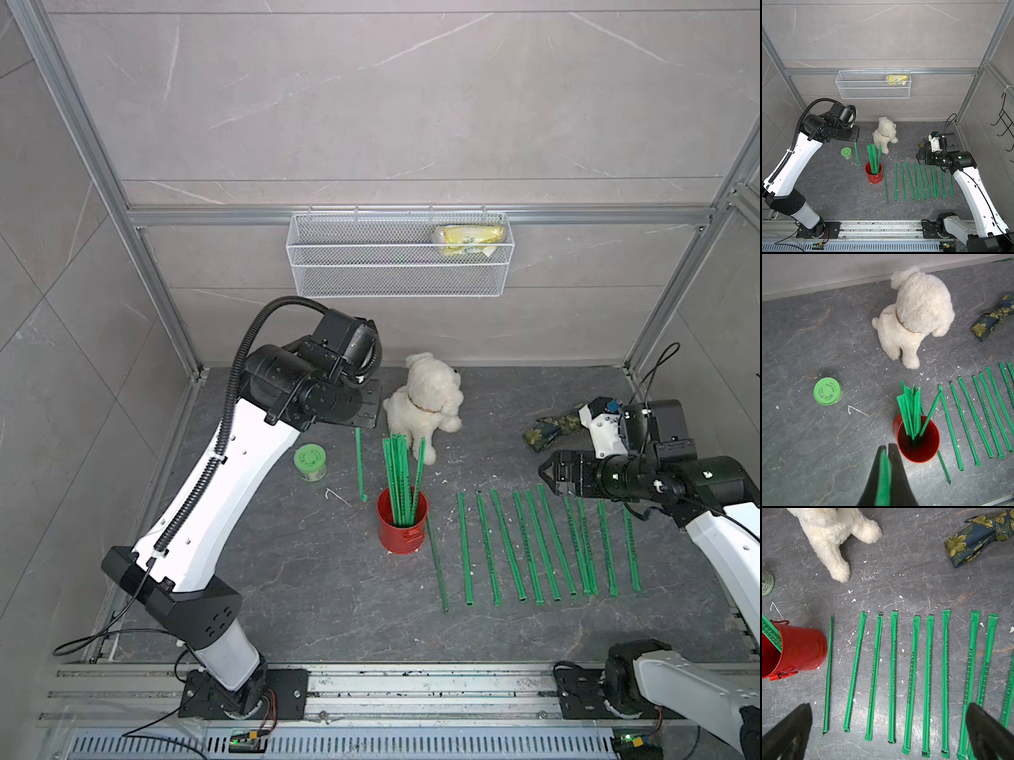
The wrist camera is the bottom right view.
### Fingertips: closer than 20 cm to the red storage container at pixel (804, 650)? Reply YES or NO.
NO

